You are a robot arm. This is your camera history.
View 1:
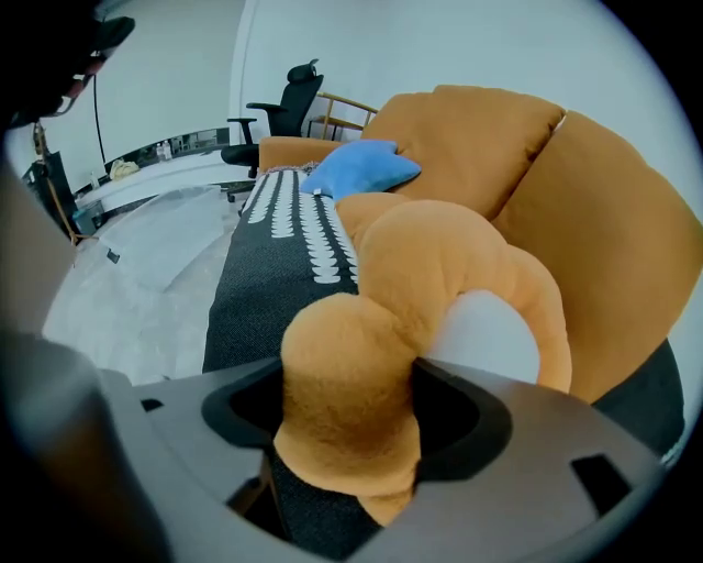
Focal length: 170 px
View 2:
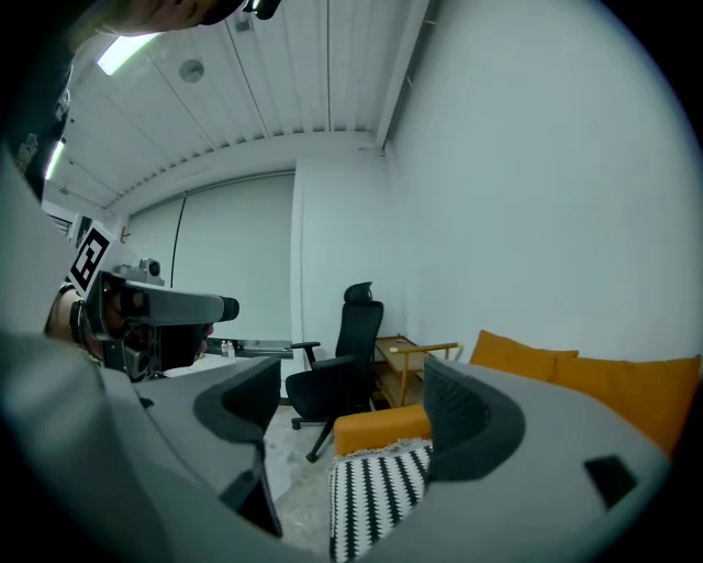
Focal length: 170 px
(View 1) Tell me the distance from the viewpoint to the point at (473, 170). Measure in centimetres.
25.5 cm

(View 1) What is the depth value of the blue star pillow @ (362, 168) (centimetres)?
37.5 cm

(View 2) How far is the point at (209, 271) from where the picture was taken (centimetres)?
154.6 cm

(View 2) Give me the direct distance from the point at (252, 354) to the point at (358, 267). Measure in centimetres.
147.8 cm

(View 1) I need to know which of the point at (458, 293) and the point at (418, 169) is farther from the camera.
the point at (418, 169)

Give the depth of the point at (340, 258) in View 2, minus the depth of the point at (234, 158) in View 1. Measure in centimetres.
71.2 cm

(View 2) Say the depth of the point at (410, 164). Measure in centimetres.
120.9 cm

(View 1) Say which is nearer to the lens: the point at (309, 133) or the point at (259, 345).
the point at (259, 345)

